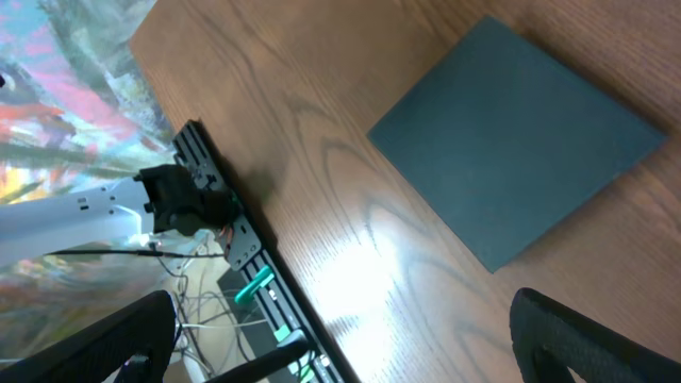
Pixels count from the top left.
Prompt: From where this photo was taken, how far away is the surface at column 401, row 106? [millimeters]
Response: 393 millimetres

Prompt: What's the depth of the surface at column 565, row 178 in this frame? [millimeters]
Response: 311 millimetres

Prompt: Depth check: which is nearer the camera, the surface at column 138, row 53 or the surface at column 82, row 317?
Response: The surface at column 138, row 53

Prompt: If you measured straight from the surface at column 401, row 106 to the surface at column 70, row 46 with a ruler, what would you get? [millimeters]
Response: 836 millimetres

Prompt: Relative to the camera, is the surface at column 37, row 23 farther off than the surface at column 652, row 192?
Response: Yes

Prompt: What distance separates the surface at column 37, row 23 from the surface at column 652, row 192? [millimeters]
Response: 1094 millimetres

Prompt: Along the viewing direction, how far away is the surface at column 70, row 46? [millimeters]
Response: 795 millimetres

